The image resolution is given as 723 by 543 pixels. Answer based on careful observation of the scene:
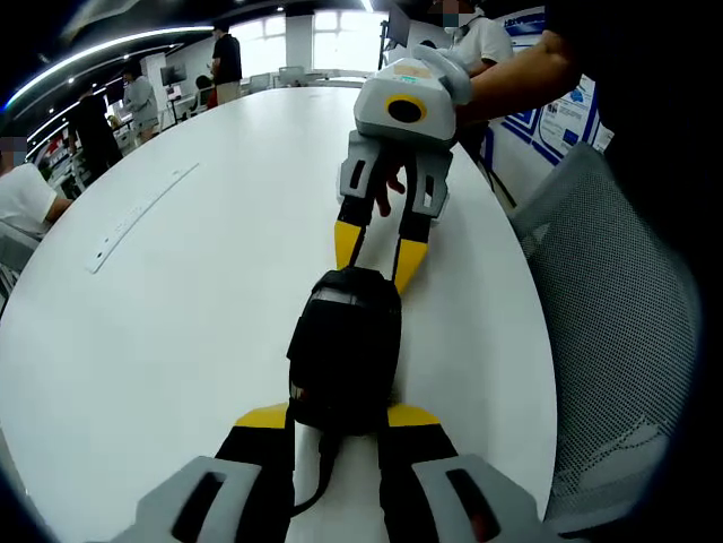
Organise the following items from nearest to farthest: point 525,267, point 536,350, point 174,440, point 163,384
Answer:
1. point 174,440
2. point 163,384
3. point 536,350
4. point 525,267

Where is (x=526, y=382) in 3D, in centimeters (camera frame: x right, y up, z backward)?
(16.3, -8.8, -16.4)

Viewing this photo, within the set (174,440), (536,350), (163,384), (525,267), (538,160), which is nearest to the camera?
(174,440)

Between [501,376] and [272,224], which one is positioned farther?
[272,224]

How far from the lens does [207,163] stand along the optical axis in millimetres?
382

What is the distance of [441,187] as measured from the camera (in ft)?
0.587

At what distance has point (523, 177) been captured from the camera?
1.747 meters

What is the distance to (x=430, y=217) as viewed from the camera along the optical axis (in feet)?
0.595

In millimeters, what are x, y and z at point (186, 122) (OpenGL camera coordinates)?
(-762, 770, -726)

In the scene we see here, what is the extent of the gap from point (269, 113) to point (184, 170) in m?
0.448

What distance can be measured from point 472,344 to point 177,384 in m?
0.255

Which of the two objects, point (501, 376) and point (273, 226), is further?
point (273, 226)

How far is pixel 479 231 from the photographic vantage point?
0.933 feet

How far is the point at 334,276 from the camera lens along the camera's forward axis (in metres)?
0.117

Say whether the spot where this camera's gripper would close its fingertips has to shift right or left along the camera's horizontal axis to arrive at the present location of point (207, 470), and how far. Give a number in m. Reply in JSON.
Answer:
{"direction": "left", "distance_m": 0.048}

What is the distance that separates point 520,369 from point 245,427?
0.729 feet

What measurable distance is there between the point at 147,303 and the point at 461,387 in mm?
312

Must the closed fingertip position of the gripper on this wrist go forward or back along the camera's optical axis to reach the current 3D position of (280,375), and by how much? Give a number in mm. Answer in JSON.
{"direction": "forward", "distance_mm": 50}

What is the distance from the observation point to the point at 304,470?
4.94 inches

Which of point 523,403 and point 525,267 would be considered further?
point 525,267

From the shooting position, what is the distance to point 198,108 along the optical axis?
2.341 metres

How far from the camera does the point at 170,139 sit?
565 mm

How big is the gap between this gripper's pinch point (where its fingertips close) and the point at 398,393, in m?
0.060

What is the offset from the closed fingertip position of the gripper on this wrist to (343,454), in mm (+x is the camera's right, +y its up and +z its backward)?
(-8, -54, -19)

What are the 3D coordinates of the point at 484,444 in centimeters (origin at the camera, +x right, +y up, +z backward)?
(10.4, -12.2, -13.6)

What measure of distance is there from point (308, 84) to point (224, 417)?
12.736ft

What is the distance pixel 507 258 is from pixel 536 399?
178 mm
